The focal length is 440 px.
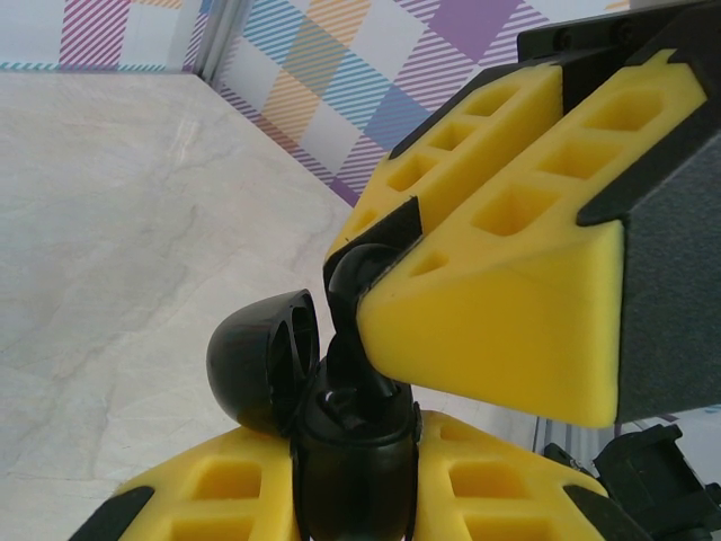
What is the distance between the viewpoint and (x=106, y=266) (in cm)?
37.2

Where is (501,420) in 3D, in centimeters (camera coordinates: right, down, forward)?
(16.9, 17.0, 50.3)

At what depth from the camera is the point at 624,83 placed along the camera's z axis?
0.230 ft

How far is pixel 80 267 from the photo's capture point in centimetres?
35.8

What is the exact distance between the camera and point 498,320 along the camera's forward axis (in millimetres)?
61

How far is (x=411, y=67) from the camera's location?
2.100ft

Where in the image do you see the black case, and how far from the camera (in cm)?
(352, 457), 6.5 cm

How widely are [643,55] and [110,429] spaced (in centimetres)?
32.8

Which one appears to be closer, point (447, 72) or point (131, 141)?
point (131, 141)

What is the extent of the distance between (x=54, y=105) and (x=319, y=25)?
15.36 inches

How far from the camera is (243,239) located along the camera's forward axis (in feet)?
1.605

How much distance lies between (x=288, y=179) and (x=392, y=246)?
573 millimetres

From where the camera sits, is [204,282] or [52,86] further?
[52,86]

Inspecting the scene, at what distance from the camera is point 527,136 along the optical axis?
88 mm

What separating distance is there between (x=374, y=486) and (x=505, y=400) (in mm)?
24

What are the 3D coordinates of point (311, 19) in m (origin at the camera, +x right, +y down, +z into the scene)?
(-0.066, -0.389, 0.678)

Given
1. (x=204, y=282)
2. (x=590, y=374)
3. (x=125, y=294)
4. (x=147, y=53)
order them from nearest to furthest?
1. (x=590, y=374)
2. (x=125, y=294)
3. (x=204, y=282)
4. (x=147, y=53)

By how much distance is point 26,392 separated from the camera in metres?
0.275
